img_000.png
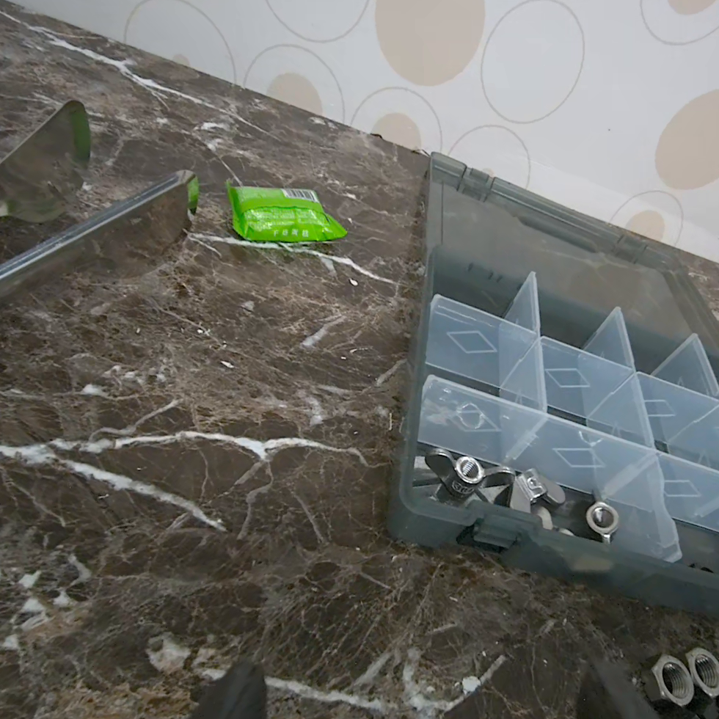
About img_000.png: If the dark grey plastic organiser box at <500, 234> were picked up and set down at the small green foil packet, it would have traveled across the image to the left.
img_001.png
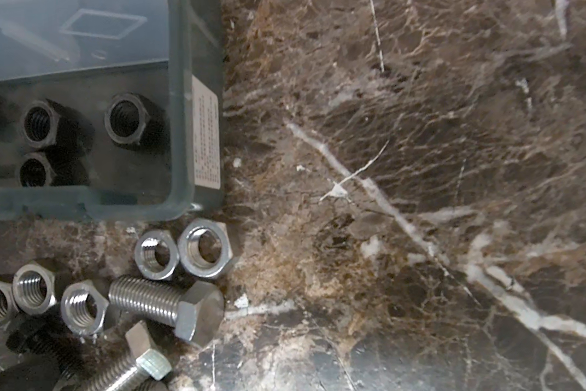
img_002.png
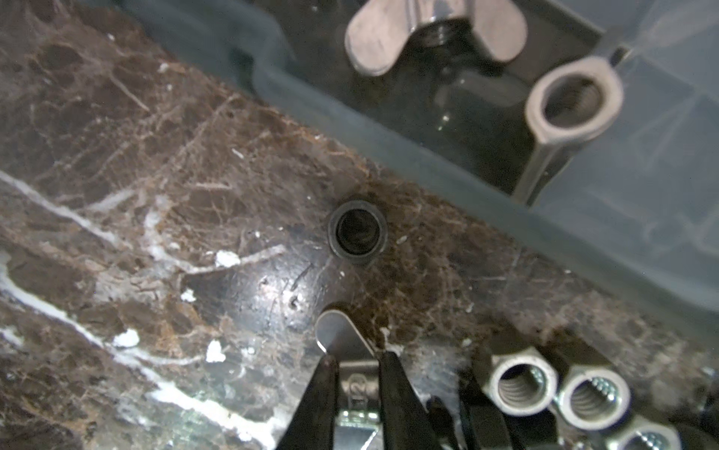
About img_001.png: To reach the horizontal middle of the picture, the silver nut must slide right.
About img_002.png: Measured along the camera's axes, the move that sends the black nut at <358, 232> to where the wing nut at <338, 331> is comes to 0.8cm left, 3.6cm down and 0.4cm forward.
